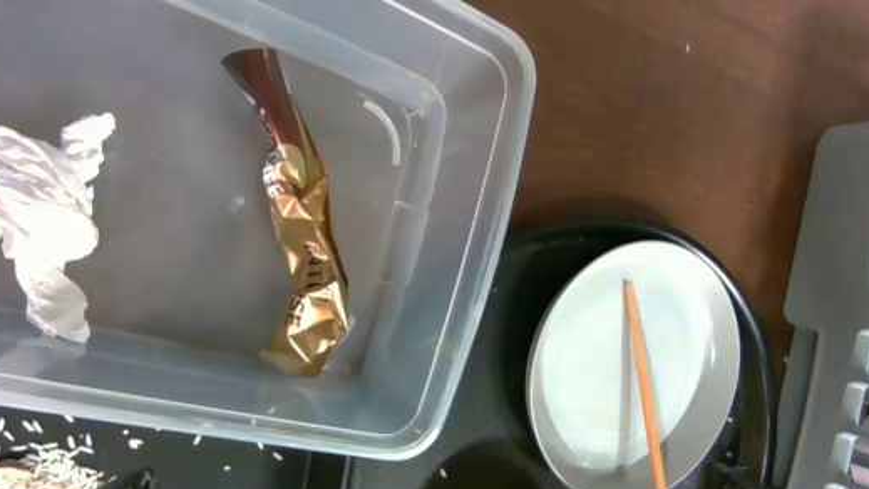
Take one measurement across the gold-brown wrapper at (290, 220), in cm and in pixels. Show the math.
Physical size ≈ 15.8 cm
Opposite edges: (268, 49), (311, 376)
Apparent size = √((311 - 268)² + (376 - 49)²) = 330 px
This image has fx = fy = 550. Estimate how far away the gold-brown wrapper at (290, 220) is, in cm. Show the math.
Depth = focal length · physical size / apparent size = 550 · 15.8 / 330 = 26.3 cm
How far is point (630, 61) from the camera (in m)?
0.380
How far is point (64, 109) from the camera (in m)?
0.253
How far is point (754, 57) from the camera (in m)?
0.426
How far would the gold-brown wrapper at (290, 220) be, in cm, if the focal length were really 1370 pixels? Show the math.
Depth = focal length · physical size / apparent size = 1370 · 15.8 / 330 = 65.6 cm
